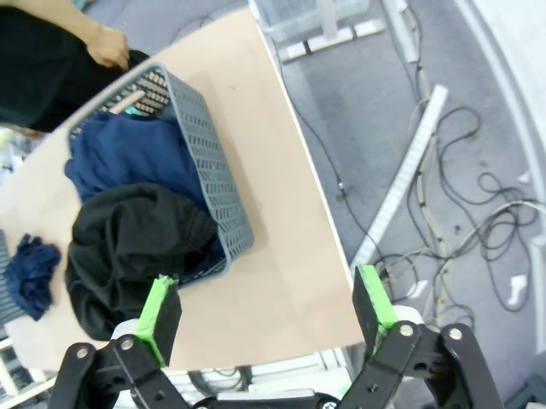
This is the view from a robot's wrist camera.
Input: depth of the spot at pixel (299,103)
Measure in mm. A rough figure will do.
Output: It's roughly 1331 mm from the lens.
Input: Which lies at the greater depth: the spot at pixel (198,348) or the spot at pixel (423,230)?
Output: The farther one is the spot at pixel (423,230).
Input: What is the Euclidean distance between the spot at pixel (198,348) and the spot at pixel (490,38) in mm? A rough figure will do.
Output: Approximately 1633 mm.
Input: How far back from the lens is the spot at pixel (478,123) in mm? A rough figure will do.
Output: Approximately 1129 mm.
Input: Check which of the spot at pixel (490,38) and the spot at pixel (339,394) is farther from the camera.
Output: I think the spot at pixel (490,38).
Input: Checking: how far is the spot at pixel (305,101) from my camera right now in mm? A rough figure will do.
Output: 1323 mm from the camera.
Input: Measure the spot at pixel (478,123) to the spot at pixel (339,394), straight line. Measure in mm. A rough figure will do.
Output: It's about 1224 mm.
